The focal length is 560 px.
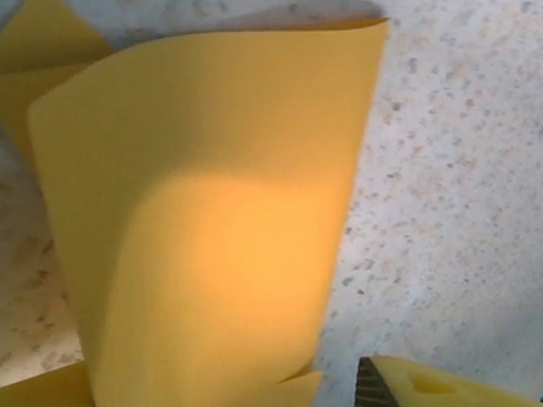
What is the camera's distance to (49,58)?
75 mm

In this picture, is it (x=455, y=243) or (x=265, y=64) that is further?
(x=455, y=243)

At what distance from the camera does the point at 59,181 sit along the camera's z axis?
0.078 meters

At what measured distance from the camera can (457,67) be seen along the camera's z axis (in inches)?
6.02

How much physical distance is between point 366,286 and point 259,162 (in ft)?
0.273

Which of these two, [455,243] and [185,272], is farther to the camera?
[455,243]

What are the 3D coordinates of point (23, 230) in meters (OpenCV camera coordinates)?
(-0.038, 0.004, 0.085)

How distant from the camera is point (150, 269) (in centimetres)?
10.1

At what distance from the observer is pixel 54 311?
9.7 cm

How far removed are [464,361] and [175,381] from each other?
0.226 m

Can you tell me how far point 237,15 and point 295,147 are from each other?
3.2cm

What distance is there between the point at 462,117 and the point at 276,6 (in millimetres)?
91

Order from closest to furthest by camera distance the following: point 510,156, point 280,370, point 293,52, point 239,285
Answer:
point 293,52 < point 239,285 < point 280,370 < point 510,156

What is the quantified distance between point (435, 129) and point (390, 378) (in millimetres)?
97

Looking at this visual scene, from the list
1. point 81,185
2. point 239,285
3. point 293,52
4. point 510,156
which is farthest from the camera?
point 510,156

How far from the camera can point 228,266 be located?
0.120 meters

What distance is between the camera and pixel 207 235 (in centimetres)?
11.0

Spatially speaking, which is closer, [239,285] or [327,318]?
[239,285]

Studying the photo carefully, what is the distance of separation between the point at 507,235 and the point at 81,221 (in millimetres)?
218

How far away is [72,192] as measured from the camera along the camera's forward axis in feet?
0.264

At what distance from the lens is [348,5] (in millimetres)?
111

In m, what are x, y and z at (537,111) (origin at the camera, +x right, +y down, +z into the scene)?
(0.098, -0.034, 0.210)

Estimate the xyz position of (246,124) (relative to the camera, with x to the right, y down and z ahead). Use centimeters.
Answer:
(-0.5, -1.5, 10.3)
